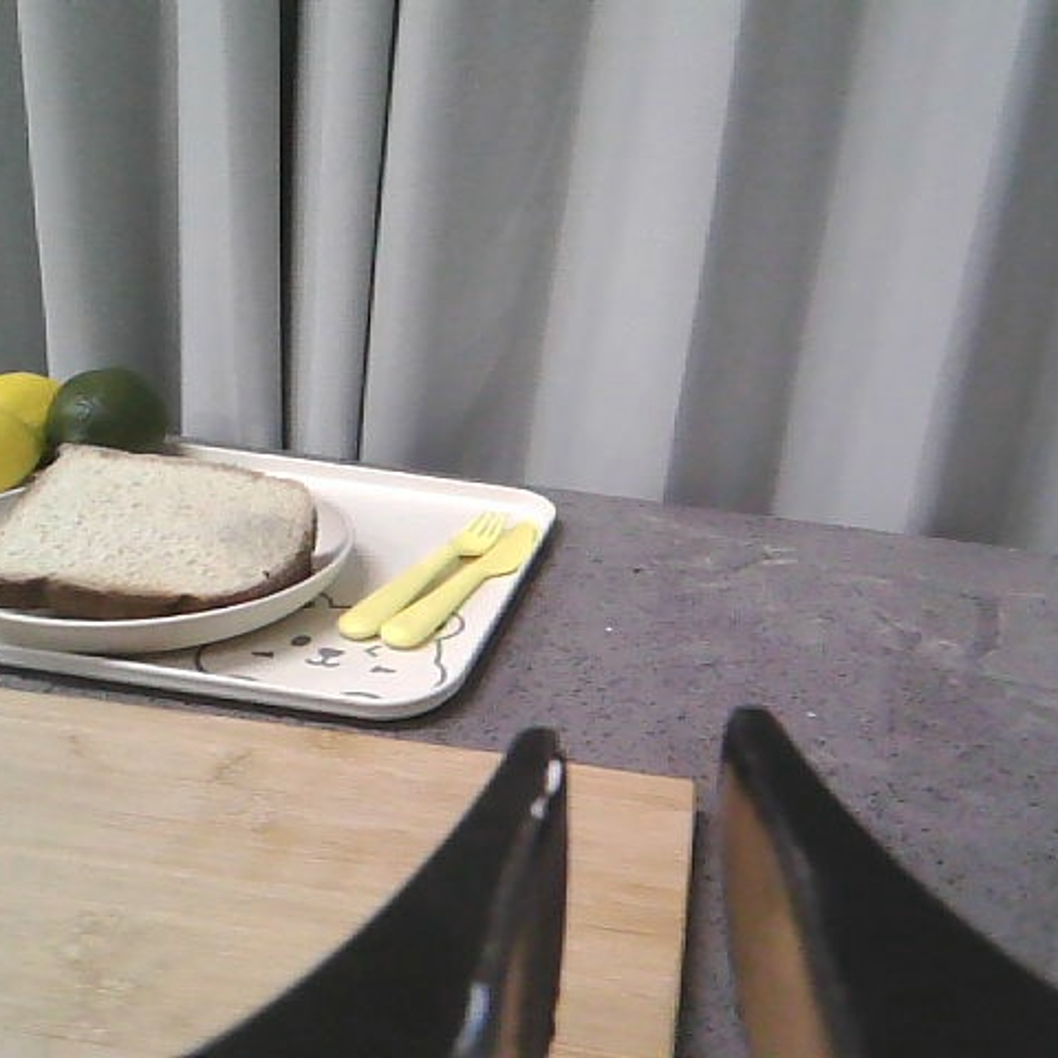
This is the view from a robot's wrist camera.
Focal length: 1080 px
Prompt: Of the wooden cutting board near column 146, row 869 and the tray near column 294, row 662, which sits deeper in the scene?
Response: The tray is more distant.

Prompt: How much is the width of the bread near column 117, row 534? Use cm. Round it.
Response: Somewhere near 14 cm.

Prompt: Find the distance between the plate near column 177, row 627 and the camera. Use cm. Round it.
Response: Looks like 47 cm.

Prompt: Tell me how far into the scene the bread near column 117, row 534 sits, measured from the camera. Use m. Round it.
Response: Around 0.51 m.

